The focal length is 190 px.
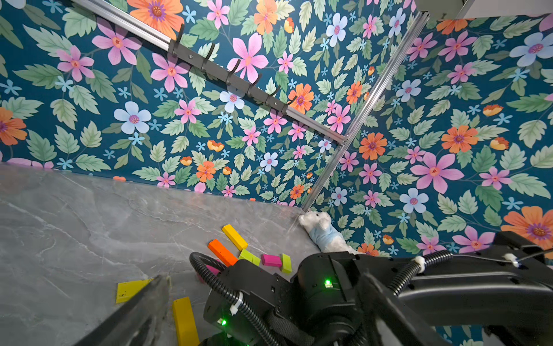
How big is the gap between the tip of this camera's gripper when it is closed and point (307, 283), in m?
0.123

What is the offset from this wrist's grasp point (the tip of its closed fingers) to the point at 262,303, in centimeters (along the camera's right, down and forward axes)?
(-0.5, 7.1, 9.8)

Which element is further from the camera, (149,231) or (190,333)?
(149,231)

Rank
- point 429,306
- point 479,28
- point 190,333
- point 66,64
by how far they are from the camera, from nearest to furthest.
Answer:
point 429,306 → point 190,333 → point 66,64 → point 479,28

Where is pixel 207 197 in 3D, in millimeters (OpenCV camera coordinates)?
(-219, 82, 709)

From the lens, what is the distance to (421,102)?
0.722 meters

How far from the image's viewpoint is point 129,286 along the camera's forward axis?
1.166 feet

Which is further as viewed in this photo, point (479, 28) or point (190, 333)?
point (479, 28)

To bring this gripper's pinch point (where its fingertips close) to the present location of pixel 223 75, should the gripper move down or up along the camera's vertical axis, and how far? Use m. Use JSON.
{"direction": "up", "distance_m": 0.313}

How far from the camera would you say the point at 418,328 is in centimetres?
6.2

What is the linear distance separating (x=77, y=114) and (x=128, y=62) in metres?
0.182

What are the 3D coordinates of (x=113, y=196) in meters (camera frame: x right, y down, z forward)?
(-0.413, 0.057, 0.521)

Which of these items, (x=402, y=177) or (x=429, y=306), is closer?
(x=429, y=306)

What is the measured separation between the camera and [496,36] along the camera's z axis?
23.33 inches

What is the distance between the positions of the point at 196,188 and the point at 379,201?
2.384 feet

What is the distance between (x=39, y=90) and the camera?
445mm

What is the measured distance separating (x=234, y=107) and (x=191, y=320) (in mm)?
550

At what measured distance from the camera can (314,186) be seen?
1.005 meters

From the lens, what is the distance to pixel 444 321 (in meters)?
0.175

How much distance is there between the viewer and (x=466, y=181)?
59.6 cm

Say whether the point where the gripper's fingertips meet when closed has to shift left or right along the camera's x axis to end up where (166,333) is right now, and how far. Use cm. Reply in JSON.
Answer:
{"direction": "left", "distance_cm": 4.2}

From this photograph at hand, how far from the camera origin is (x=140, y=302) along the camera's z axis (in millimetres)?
70

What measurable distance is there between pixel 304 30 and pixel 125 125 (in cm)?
60.1

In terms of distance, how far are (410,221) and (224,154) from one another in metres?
0.710

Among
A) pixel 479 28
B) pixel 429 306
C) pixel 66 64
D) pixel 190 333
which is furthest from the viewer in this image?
pixel 479 28

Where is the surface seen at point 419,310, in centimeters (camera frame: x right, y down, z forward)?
(13.7, 11.5, 17.4)

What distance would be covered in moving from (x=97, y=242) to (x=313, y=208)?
0.866 meters
